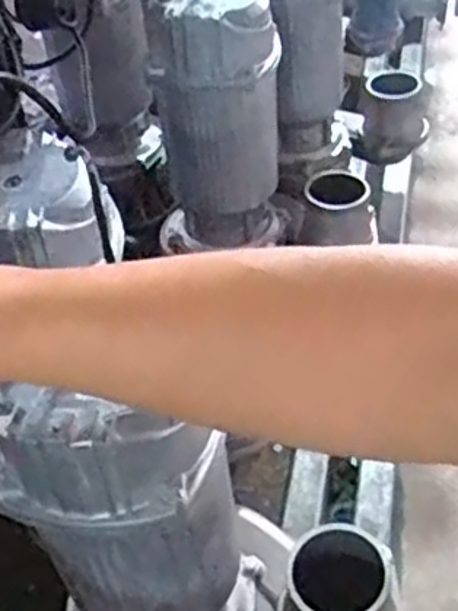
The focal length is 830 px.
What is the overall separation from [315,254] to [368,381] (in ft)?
0.191

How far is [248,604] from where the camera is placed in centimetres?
65.2

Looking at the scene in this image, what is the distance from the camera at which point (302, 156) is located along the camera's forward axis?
1071 millimetres

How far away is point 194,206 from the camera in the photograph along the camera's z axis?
898mm

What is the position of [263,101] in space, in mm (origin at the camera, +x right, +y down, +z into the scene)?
(35, -206, 810)

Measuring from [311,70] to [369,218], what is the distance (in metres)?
0.204

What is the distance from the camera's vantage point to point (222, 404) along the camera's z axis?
369 mm

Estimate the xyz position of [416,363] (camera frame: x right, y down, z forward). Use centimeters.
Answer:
(7.9, 2.3, 34.6)

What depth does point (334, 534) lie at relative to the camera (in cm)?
62.5

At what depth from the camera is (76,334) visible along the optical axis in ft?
1.207

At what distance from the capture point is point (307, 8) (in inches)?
36.70

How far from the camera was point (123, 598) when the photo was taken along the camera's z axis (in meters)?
0.529

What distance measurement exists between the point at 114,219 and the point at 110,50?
0.448 meters

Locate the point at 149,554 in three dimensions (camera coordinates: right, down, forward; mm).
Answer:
(-44, 141, 496)

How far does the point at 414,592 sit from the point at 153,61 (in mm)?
1190

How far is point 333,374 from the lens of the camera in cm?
35.6
